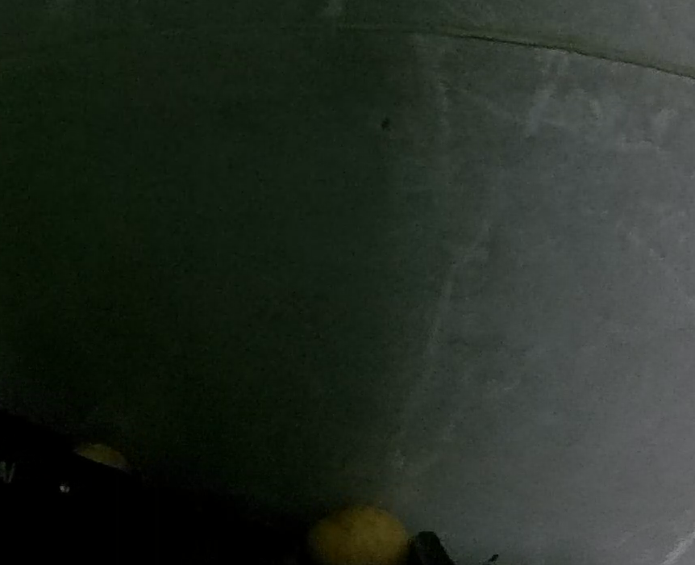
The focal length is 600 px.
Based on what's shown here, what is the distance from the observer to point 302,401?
6.28 inches

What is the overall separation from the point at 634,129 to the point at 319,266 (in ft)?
0.244

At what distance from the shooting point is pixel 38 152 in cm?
14.6

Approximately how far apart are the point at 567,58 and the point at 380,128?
3.9 centimetres

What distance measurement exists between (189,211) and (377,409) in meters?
0.069

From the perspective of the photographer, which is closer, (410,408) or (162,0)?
(162,0)

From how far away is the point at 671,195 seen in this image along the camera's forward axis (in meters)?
0.103

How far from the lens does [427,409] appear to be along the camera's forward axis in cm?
14.8

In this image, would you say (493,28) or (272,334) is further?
(272,334)

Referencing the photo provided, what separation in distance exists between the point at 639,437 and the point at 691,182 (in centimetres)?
6.5

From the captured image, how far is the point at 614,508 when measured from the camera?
143mm

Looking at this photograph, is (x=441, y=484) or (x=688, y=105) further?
(x=441, y=484)

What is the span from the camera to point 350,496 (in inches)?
6.76

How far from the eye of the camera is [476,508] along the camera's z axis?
15.9cm

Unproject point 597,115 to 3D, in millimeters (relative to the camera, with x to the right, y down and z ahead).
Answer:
(45, -33, 102)

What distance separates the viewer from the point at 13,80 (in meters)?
0.136

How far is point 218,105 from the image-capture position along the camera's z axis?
12.5cm

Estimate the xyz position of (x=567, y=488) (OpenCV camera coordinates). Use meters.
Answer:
(0.059, 0.053, 0.145)

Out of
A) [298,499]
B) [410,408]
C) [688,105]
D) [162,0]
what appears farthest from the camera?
[298,499]

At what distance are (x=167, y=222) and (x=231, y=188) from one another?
0.022m

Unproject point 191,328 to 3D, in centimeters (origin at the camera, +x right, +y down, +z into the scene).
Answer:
(-4.2, 1.2, 15.9)

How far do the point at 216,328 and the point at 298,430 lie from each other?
0.123 ft

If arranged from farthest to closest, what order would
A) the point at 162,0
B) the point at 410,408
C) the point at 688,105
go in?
the point at 410,408
the point at 162,0
the point at 688,105
